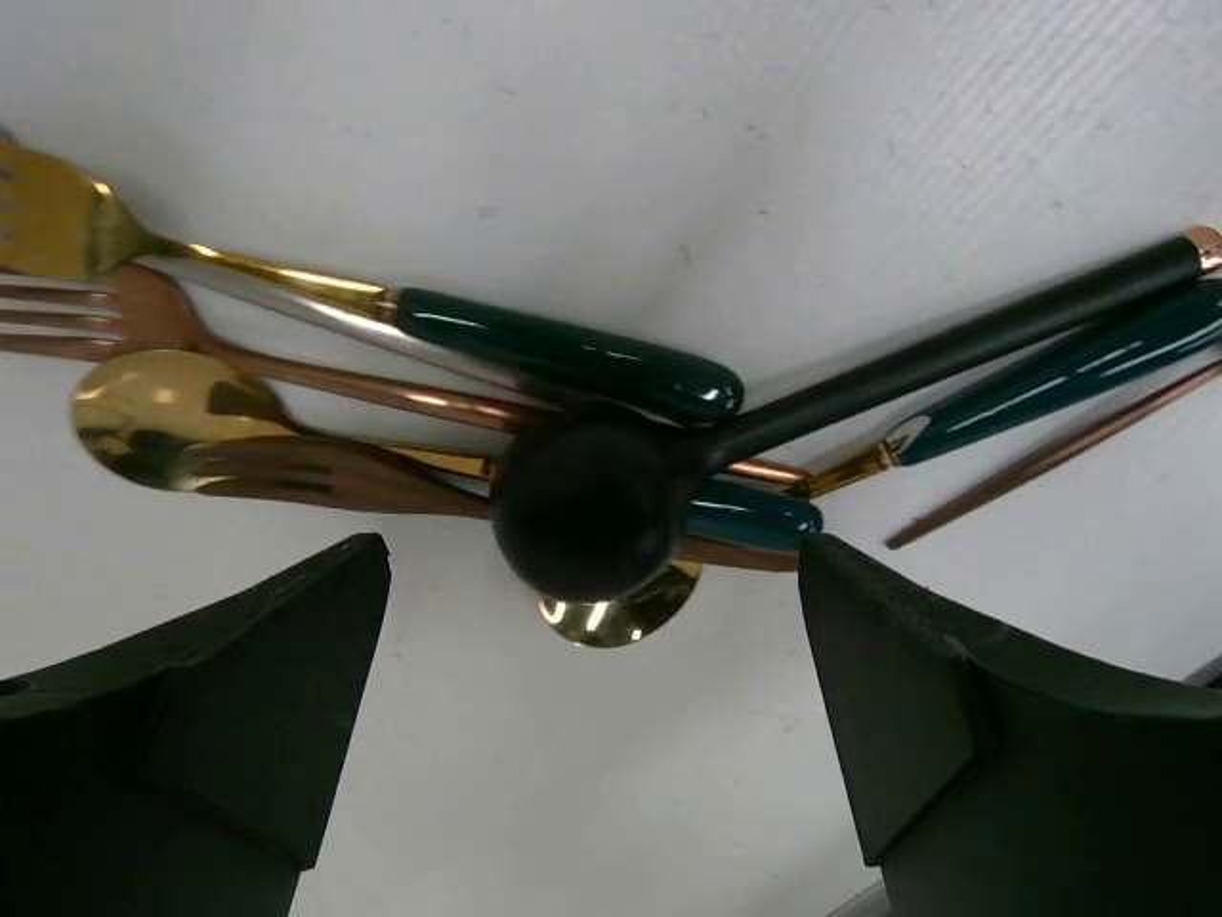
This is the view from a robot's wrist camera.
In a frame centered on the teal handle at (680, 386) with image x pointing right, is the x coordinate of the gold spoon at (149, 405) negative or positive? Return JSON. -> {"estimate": "negative"}
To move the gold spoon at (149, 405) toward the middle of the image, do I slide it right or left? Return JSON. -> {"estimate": "right"}
